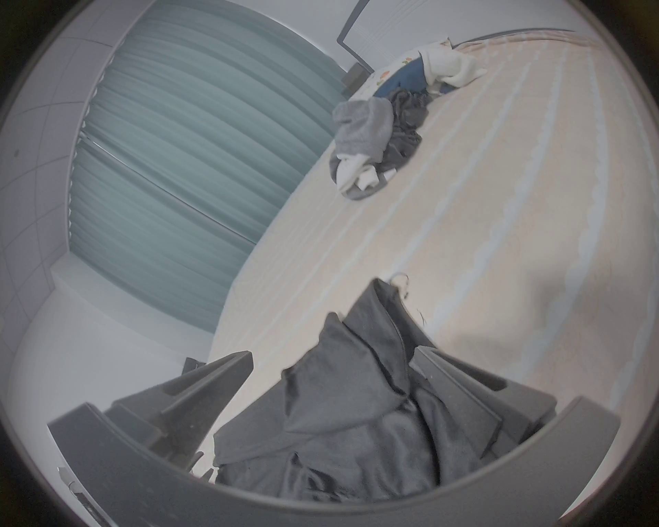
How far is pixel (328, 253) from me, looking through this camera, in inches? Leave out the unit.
13.3
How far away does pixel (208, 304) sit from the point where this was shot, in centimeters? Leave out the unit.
187.7
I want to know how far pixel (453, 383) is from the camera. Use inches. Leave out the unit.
2.1
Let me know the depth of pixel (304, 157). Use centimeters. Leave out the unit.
133.5
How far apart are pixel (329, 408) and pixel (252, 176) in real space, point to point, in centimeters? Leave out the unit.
159.5
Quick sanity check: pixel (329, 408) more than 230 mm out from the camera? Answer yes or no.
No.
